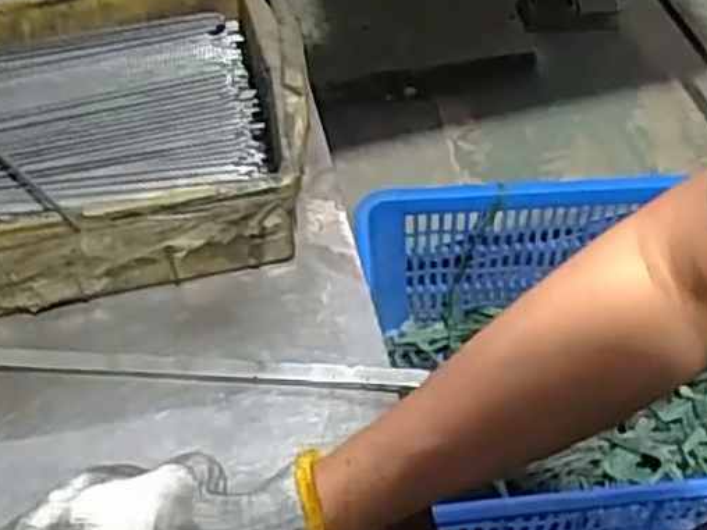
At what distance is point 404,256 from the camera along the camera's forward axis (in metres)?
1.167

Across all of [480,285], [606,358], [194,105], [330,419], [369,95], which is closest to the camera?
[606,358]

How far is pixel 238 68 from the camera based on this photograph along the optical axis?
1.806 feet

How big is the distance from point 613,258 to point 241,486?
210 mm

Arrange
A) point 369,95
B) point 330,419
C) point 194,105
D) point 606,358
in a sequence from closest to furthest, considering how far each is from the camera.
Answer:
1. point 606,358
2. point 330,419
3. point 194,105
4. point 369,95

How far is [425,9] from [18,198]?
1.338 m

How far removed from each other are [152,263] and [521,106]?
1151mm

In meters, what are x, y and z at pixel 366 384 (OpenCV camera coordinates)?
(0.009, 0.061, 0.472)

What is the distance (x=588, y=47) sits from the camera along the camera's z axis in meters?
1.569

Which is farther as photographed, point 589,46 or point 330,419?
point 589,46

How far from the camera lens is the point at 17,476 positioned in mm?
459

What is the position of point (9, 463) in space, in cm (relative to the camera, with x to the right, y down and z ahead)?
(-16.0, 9.3, 46.3)

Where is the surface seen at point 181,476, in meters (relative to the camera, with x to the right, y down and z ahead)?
(-0.068, 0.086, 0.391)

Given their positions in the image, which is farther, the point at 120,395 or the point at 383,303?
the point at 383,303

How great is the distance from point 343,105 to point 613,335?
1.218m

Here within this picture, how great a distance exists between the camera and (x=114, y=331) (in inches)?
19.55

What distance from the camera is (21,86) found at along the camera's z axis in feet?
1.752

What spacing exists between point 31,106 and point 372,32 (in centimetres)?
122.0

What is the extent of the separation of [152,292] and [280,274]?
2.68 inches

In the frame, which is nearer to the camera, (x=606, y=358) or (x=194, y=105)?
(x=606, y=358)

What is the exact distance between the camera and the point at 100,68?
0.541m

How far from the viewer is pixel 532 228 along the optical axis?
1.135 m

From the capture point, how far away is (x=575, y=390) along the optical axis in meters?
0.386
